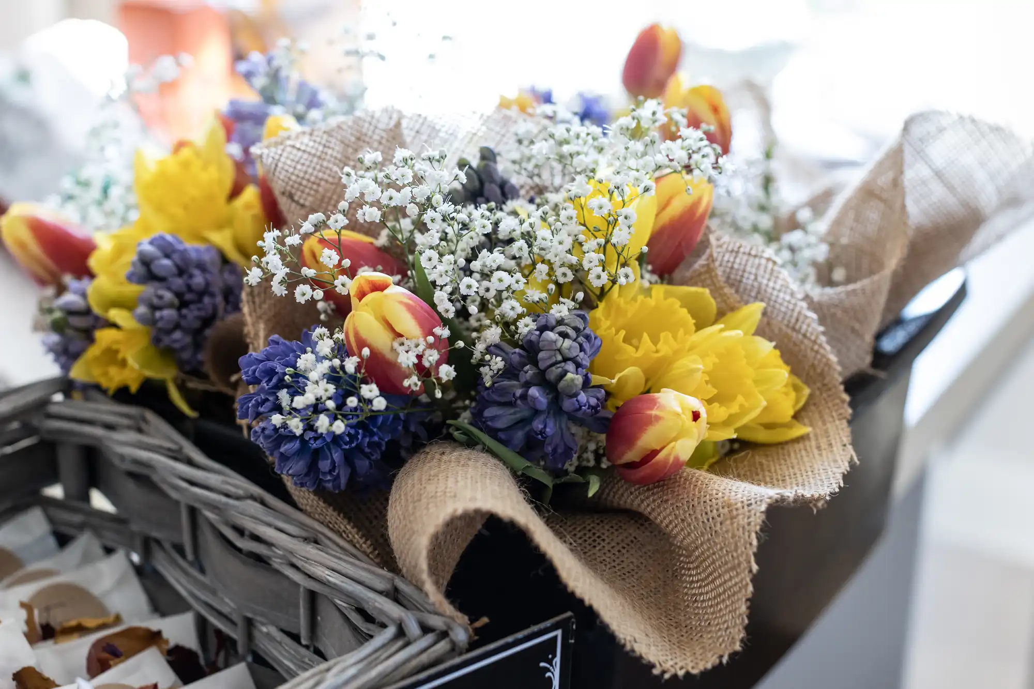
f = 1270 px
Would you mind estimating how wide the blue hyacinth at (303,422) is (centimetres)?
~6.1 centimetres.
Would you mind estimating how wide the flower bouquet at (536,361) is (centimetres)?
~25.1 centimetres.
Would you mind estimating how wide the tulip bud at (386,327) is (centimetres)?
~4.0 centimetres.
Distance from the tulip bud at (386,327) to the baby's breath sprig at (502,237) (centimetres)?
~8.3 centimetres.
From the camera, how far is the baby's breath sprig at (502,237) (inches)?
~23.5 inches.
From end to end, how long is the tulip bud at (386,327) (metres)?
~0.057 metres.
